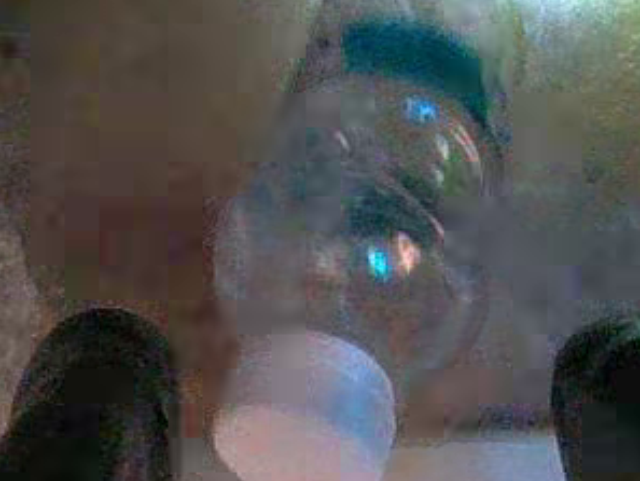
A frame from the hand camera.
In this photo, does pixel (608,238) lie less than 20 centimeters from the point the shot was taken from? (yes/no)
No.
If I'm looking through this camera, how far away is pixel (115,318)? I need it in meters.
About 0.091 meters.
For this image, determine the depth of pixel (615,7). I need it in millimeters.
I'd say 320 millimeters.
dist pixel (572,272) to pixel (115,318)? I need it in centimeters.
Roughly 22.8 centimeters.
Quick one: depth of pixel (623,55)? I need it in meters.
0.313 meters from the camera.
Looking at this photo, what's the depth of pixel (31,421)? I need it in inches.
It's 2.8 inches away.
